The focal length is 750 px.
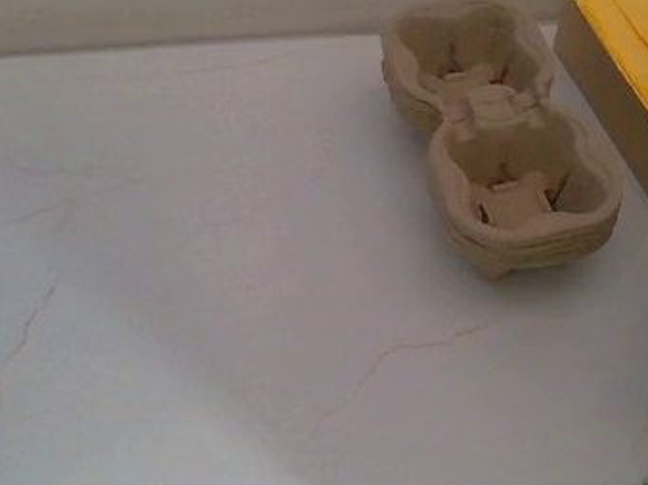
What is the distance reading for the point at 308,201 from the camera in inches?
20.48

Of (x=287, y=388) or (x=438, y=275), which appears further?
(x=438, y=275)

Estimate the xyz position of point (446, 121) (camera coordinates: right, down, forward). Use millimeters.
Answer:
(75, -73, 461)

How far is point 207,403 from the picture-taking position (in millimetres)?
431

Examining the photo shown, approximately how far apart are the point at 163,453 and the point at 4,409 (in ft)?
0.32

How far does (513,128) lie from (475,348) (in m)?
0.14

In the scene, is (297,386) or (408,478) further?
(297,386)

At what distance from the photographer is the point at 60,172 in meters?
0.55

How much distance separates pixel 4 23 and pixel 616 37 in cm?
46.5

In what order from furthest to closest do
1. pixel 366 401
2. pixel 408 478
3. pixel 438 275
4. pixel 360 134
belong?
pixel 360 134
pixel 438 275
pixel 366 401
pixel 408 478

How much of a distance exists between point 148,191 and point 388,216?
0.16 m

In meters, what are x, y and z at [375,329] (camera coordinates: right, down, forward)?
(0.032, 0.053, 0.453)

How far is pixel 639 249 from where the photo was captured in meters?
0.48

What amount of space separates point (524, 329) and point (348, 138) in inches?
7.72

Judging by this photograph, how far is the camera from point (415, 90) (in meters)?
0.48

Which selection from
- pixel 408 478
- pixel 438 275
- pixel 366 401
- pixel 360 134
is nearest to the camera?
pixel 408 478

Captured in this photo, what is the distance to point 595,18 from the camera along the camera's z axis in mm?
526

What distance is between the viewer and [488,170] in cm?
47.4

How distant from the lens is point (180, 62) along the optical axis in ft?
2.02

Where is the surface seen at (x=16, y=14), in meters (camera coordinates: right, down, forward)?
(-0.233, -0.173, 0.634)

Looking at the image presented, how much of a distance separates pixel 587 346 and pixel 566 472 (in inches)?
3.28

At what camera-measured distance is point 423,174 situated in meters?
0.53

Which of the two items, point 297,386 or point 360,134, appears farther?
point 360,134
